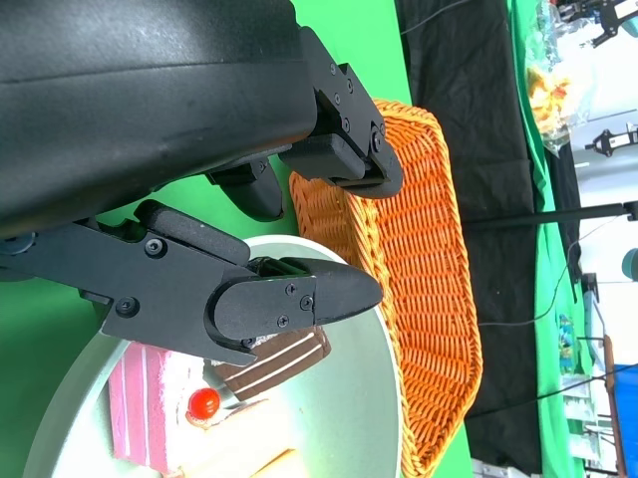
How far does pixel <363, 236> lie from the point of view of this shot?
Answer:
about 27.6 cm
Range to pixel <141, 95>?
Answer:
about 6.4 cm
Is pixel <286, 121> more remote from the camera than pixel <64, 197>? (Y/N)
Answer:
Y
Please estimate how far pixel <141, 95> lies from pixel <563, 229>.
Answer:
about 120.8 cm
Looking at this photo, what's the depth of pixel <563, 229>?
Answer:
about 106.1 cm
